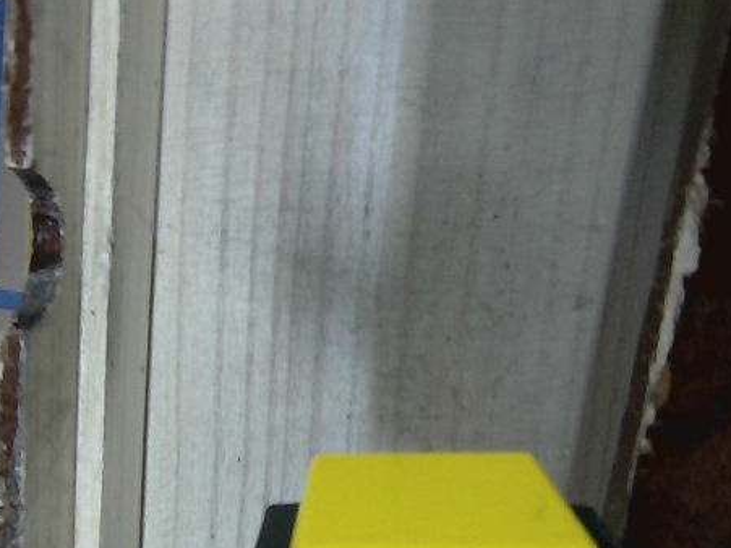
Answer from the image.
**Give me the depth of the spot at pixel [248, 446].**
228 millimetres.

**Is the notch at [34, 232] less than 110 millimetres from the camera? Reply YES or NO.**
NO.

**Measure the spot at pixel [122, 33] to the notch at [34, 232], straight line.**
55 millimetres.

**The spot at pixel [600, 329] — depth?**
224 millimetres.

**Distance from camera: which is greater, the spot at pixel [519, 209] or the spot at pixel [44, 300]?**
The spot at pixel [519, 209].

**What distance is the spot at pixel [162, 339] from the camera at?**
222 millimetres.

